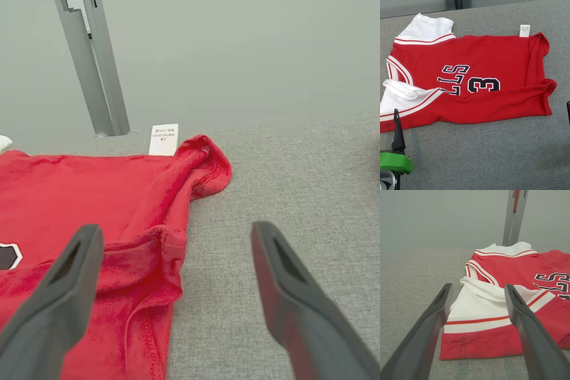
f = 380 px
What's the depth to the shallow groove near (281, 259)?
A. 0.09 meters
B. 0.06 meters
A
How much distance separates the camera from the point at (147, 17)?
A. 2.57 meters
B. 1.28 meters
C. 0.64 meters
C
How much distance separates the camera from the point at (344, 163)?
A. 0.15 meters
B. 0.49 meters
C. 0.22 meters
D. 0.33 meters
D
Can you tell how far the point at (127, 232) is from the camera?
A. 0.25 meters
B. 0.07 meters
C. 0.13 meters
A
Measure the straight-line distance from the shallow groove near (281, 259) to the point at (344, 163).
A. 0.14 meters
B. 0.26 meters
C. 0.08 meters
B
